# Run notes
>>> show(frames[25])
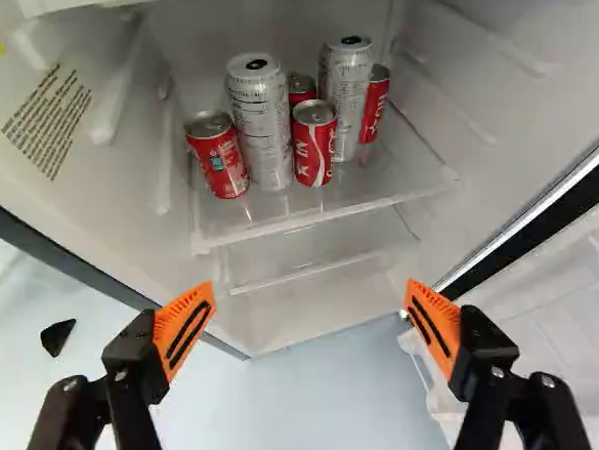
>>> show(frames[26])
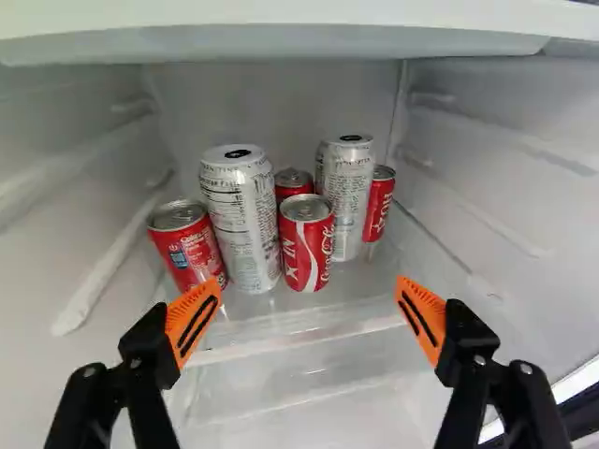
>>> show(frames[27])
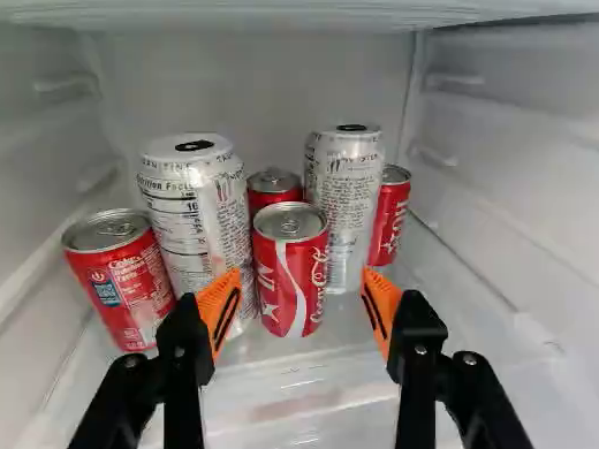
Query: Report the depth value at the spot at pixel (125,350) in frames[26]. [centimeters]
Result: 9.9 centimeters
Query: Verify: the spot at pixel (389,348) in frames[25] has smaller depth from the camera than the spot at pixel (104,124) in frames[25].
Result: no
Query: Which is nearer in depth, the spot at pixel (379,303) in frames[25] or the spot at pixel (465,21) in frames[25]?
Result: the spot at pixel (465,21) in frames[25]
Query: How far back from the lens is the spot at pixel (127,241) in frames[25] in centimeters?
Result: 18.5 centimeters
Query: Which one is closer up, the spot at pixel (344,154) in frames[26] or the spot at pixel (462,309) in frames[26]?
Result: the spot at pixel (462,309) in frames[26]
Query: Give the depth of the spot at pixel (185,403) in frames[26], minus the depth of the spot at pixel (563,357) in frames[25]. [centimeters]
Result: 9.2 centimeters
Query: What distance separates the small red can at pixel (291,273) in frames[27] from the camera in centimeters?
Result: 19.0 centimeters
